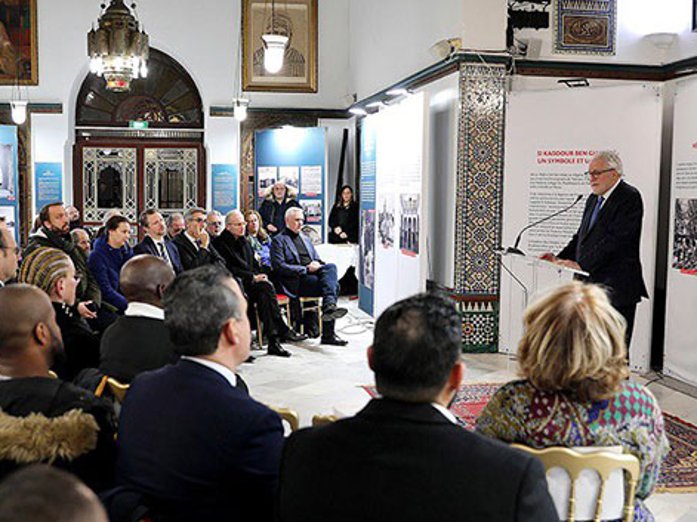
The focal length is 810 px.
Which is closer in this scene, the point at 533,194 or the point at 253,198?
the point at 533,194

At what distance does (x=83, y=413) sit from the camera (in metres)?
2.21

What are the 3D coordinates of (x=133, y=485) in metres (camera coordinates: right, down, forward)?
(-0.57, 0.60, 2.14)

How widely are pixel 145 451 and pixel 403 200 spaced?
721 cm

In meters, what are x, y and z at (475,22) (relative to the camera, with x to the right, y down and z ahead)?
(1.24, -2.33, 8.02)

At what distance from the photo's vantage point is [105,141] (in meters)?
13.5

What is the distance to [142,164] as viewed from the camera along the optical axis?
44.6ft

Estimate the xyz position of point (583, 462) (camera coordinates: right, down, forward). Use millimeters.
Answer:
(603, 517, 2121)

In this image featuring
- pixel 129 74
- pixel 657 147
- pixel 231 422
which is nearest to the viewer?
pixel 231 422

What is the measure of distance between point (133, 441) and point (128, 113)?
12093 mm

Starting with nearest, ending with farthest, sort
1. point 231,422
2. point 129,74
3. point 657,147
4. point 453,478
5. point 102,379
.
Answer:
point 453,478
point 231,422
point 102,379
point 129,74
point 657,147

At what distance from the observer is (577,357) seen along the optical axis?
2.24 meters

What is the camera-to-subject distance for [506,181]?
8156 millimetres

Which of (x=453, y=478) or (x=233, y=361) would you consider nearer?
(x=453, y=478)

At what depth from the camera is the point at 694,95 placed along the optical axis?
23.8ft

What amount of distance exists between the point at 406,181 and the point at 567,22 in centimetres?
229

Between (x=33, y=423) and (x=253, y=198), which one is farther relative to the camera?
(x=253, y=198)

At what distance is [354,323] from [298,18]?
5.62 metres

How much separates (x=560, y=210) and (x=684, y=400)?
211 cm

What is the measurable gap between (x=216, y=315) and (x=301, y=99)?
37.9 ft

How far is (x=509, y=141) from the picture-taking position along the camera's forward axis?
8100 mm

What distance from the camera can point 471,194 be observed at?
819cm

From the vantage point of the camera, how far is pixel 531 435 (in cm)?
228
